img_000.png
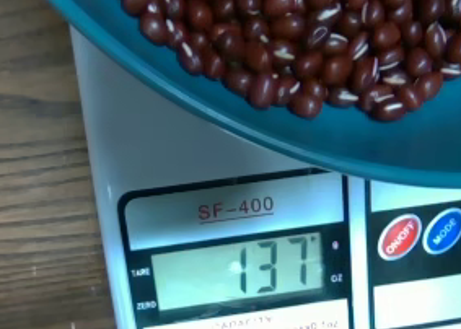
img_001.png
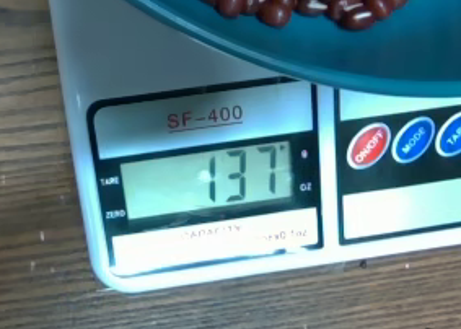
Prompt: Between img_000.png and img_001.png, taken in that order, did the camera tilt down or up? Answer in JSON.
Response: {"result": "down"}

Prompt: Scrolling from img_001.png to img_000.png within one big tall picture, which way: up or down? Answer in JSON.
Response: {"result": "up"}

